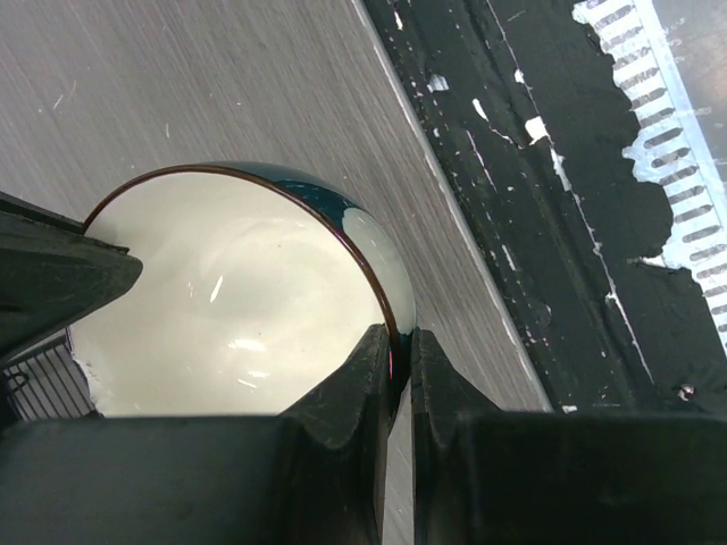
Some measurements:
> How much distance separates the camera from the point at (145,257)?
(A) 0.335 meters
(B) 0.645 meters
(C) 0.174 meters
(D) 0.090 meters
(C) 0.174 meters
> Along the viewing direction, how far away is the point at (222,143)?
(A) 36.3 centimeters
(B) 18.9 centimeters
(A) 36.3 centimeters
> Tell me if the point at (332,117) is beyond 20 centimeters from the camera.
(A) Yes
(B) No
(A) Yes
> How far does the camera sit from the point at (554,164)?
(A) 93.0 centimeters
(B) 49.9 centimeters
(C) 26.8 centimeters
(C) 26.8 centimeters
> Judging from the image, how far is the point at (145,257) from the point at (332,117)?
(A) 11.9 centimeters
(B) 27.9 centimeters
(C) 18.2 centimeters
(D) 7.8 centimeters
(C) 18.2 centimeters
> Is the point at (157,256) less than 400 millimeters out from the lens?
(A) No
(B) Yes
(B) Yes
